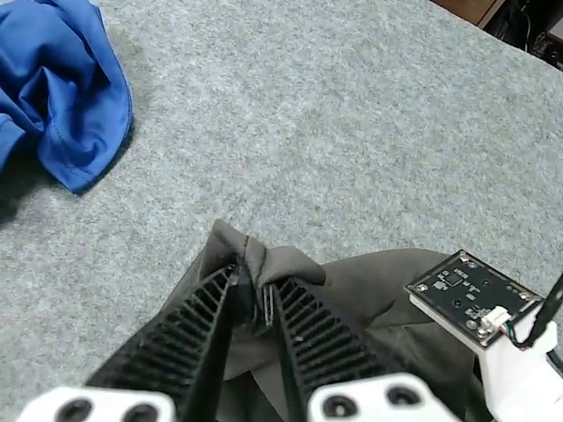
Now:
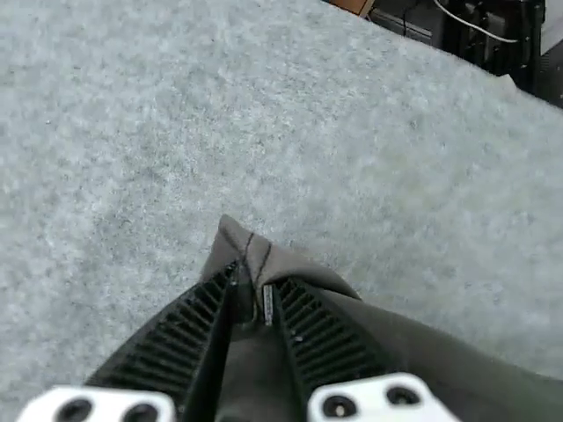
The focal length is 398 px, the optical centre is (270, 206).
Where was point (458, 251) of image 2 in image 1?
[531, 182]
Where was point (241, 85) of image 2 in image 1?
[390, 56]
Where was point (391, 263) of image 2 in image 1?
[481, 179]
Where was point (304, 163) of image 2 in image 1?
[428, 108]
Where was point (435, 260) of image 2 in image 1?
[513, 184]
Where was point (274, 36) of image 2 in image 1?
[415, 30]
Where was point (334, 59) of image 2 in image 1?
[456, 50]
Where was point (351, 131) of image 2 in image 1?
[463, 95]
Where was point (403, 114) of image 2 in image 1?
[502, 92]
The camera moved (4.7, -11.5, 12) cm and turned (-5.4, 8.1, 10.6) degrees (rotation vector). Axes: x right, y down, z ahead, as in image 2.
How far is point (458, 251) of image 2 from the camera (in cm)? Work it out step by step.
Same point in image 1: (531, 182)
Lens distortion: small
Corrected for the turn = (531, 182) rotated by (5.4, -8.1, -10.6) degrees = (449, 107)
Disparity in y = 107 − 251 = -144 px
Pixels from centre = 107 − 206 = -99 px
Depth = (focal length × move down − pixels from centre × move ahead) ÷ disparity = (398 × (-11.5) − (-99) × 12) ÷ (-144) = (-4577 − (-1188)) ÷ (-144) = -3389 ÷ (-144) = 23.5 cm
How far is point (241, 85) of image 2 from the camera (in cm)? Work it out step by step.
Same point in image 1: (390, 56)
Lens distortion: small
Corrected for the turn = (390, 56) rotated by (5.4, -8.1, -10.6) degrees = (302, 1)
Disparity in y = 1 − 85 = -84 px
Pixels from centre = 1 − 206 = -205 px
Depth = (focal length × move down − pixels from centre × move ahead) ÷ disparity = (398 × (-11.5) − (-205) × 12) ÷ (-84) = (-4577 − (-2460)) ÷ (-84) = -2117 ÷ (-84) = 25.2 cm
